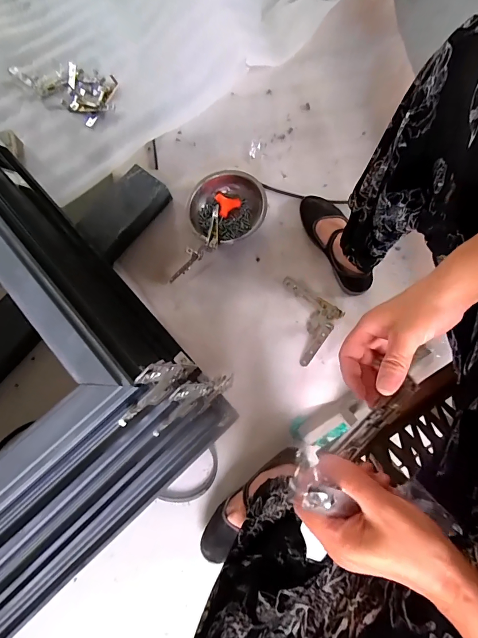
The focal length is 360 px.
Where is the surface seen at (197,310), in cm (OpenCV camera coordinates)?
(-9.1, -2.0, 80.2)

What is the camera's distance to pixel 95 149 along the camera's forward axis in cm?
93.4

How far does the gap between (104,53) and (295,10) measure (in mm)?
560

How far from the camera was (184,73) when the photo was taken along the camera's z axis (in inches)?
37.60

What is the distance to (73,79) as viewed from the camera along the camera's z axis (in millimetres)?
964

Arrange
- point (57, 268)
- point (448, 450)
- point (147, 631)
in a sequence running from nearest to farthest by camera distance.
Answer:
1. point (448, 450)
2. point (57, 268)
3. point (147, 631)

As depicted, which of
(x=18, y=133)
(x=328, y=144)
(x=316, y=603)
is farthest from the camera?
(x=18, y=133)

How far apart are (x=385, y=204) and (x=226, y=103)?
2.074 feet

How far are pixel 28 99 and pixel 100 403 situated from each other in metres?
1.00

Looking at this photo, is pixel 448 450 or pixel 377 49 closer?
pixel 448 450

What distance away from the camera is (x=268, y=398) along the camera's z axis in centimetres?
75.3

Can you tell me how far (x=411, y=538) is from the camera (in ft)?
0.85

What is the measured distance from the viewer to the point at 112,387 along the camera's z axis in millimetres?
359

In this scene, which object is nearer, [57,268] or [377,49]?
[57,268]

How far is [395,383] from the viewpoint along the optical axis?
317mm

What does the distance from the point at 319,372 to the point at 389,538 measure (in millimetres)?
497

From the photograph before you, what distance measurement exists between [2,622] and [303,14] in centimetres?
147.7

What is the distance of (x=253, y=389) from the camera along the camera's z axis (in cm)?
75.3

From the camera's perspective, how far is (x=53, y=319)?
377mm

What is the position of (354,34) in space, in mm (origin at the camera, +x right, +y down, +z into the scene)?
(301, -739, 887)

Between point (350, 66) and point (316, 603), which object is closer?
point (316, 603)

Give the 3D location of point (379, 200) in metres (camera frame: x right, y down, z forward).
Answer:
(0.213, -0.180, 0.526)

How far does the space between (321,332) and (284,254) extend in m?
0.20
